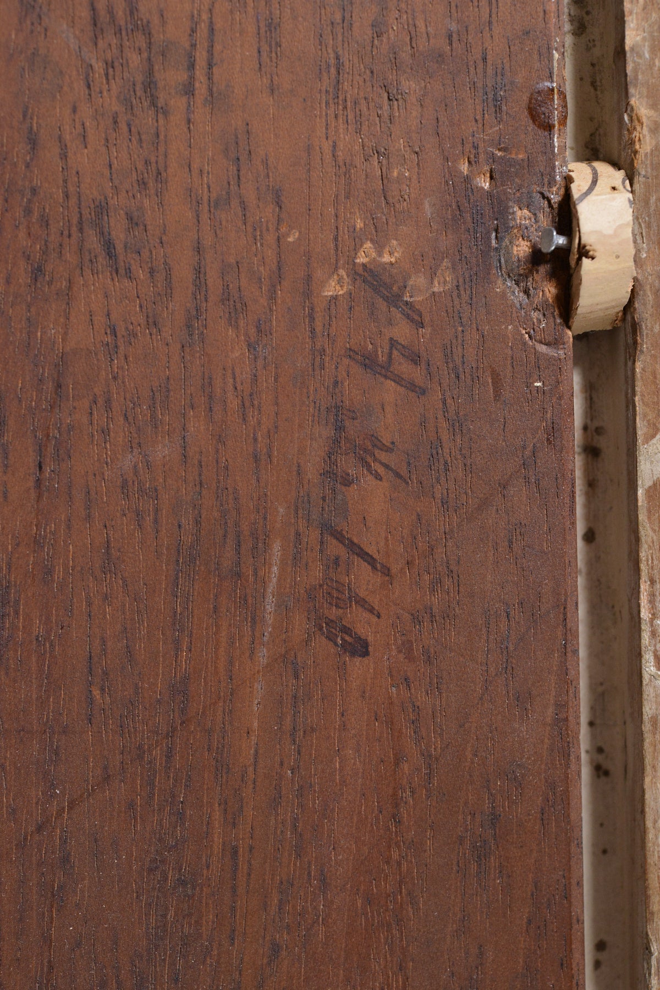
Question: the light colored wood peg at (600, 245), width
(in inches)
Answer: Close to 0.3in.

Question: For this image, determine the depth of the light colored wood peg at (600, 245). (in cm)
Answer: The depth is 11.2cm.

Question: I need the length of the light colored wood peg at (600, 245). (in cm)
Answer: About 2.4cm, I think.

